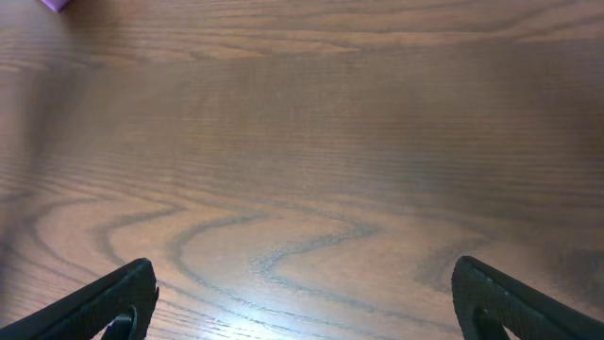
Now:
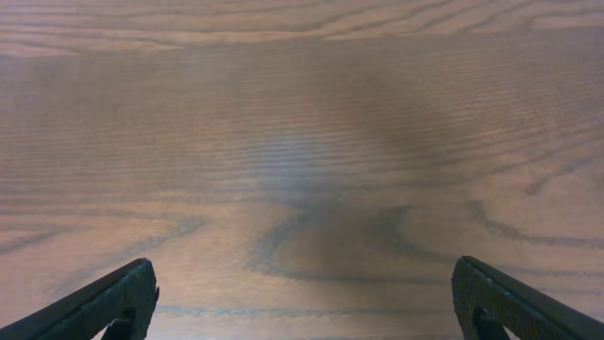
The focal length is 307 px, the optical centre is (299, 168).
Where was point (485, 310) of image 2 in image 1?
on the gripper
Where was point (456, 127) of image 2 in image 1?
out of view
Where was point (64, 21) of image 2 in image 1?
[252, 23]
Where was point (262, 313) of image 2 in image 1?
[431, 324]
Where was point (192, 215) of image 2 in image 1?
[367, 221]
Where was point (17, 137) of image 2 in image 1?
[223, 131]
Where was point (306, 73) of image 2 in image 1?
[491, 82]
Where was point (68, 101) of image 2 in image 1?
[259, 101]
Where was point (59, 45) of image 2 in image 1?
[249, 47]
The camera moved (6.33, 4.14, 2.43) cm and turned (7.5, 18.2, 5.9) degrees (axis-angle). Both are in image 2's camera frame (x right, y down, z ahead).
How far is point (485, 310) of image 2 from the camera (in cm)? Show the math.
Match in image 1: it moves with the camera, so can't triangulate
Depth by eye ~ 7.6 cm
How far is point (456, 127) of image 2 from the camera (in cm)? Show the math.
Match in image 1: out of view, so can't triangulate
Depth by eye ~ 27.0 cm
